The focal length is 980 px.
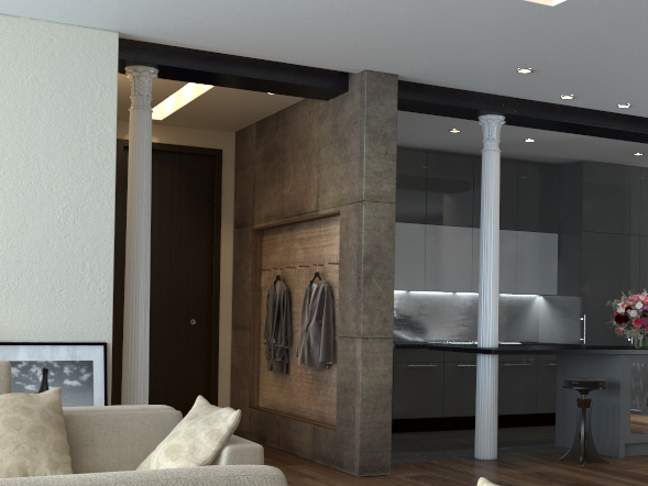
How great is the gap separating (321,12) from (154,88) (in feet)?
8.43

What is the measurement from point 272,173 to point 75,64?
9.15ft

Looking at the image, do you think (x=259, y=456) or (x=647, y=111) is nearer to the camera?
(x=259, y=456)

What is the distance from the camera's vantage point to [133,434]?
15.8 feet

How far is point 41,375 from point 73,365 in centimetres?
20

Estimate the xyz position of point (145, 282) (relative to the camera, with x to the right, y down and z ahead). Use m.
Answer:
(-1.24, 0.28, 6.95)

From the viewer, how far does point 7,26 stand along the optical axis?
628 cm

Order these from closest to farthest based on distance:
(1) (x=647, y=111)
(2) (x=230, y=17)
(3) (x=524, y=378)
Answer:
1. (2) (x=230, y=17)
2. (1) (x=647, y=111)
3. (3) (x=524, y=378)

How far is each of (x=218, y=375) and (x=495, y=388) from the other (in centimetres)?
297

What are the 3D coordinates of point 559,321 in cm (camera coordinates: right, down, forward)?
(273, 91, 1112)

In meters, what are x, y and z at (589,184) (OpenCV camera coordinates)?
(3.00, -0.67, 10.91)

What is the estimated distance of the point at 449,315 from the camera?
11.0 meters

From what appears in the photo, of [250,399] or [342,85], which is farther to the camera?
[250,399]

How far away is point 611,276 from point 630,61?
4.69m

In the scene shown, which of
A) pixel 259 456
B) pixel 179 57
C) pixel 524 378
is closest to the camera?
pixel 259 456

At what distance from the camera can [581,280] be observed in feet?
35.4

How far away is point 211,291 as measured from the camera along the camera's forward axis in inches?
385

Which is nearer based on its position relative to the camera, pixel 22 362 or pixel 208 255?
pixel 22 362

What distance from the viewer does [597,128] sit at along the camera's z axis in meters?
8.58

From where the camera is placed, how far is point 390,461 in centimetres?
716

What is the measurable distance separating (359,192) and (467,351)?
1691 millimetres

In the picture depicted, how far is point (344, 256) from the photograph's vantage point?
24.4 feet

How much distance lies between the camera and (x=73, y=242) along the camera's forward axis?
20.8 ft
